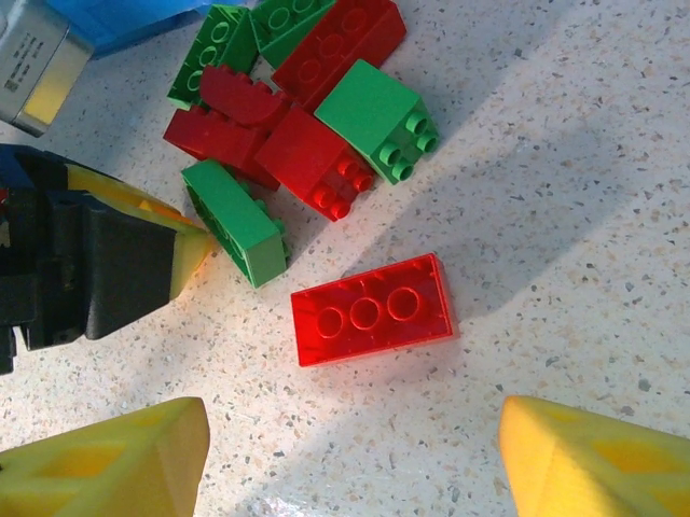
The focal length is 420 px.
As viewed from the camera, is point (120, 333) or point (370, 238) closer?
point (370, 238)

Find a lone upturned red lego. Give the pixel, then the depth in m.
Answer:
(371, 310), 0.170 m

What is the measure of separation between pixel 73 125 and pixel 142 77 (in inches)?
3.01

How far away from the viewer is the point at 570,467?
0.066m

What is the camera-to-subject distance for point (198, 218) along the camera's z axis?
9.75 inches

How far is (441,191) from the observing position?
187mm

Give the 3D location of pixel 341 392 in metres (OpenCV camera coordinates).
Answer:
(-0.002, 0.057, 0.186)

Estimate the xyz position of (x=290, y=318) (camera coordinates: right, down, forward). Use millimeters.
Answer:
(-27, 27, 206)

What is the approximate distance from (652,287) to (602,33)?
0.350 ft

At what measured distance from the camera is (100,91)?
32.4 centimetres

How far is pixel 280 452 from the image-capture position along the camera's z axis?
7.57 inches

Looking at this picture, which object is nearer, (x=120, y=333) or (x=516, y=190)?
(x=516, y=190)

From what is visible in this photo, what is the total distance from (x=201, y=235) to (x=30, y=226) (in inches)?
2.77

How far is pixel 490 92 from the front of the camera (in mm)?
188

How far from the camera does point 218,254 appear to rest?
0.771ft

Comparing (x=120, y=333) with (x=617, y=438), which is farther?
(x=120, y=333)

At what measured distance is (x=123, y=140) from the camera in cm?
29.7

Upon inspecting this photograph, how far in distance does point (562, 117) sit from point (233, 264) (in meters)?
0.171
